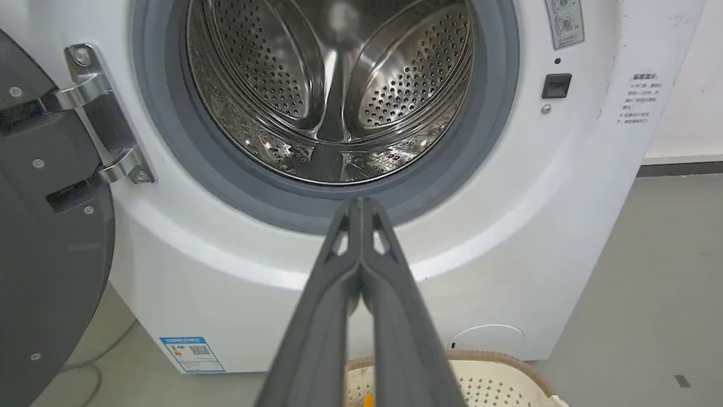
In the depth comparison of the point at (75, 257) and the floor near (702, 298), the closer one is the point at (75, 257).
Along the camera's viewing axis, the washing machine near (214, 254) is 44cm out.
The straight-line distance between the basket near (508, 391) and the floor near (702, 298) is 52cm.
From where the picture was taken, the basket near (508, 391) is about 48cm away.
Along the camera's viewing axis, the point at (167, 250) is 42cm out.
In camera coordinates, the point at (645, 65) has a depth of 28cm.
Measured from the camera, the point at (473, 295) is 46cm away.
From the point at (122, 255) to the washing machine near (214, 254) it is 11cm.
